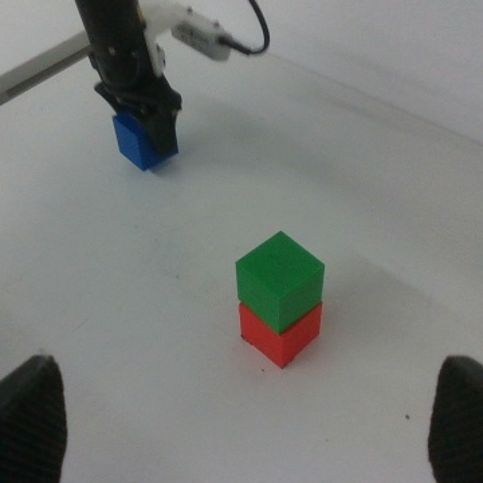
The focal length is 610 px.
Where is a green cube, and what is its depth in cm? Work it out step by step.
Location: (278, 270)
Opposite edges: (251, 251), (309, 309)
Size in pixels = sqrt((309 - 251)^2 + (309 - 251)^2) = 82 px
True size: about 6.7 cm
Distance = focal length * true size / size in pixels = 610 * 6.7 / 82 = 49.8 cm
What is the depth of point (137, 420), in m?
0.505
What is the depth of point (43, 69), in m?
0.880
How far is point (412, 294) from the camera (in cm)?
56.8
